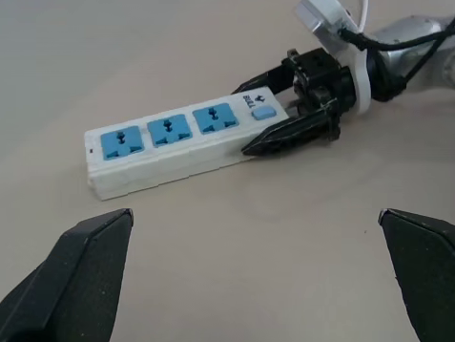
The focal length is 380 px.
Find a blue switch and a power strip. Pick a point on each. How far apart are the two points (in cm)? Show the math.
Blue switch: pixel (264, 112), depth ≈ 31.9 cm
Power strip: pixel (141, 154), depth ≈ 30.1 cm
Difference in the image plane ≈ 10.7 cm
Depth difference = 31.9 - 30.1 = 1.8 cm
Distance = √(difference in the image plane² + depth difference²) = √(10.7² + 1.8²) = 10.9 cm
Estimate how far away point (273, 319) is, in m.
0.233
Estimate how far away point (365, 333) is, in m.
0.224
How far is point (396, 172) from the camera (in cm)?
31.1
